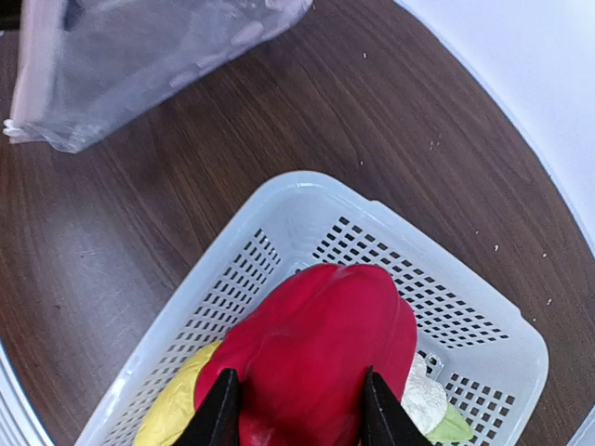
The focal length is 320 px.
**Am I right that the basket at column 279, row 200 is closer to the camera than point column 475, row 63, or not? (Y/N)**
Y.

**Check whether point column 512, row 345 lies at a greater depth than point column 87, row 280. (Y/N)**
N.

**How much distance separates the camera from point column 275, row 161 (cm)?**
30.9 cm.

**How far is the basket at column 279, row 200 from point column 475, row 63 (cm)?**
39.3 cm.

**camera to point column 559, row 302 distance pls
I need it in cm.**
30.2 cm.

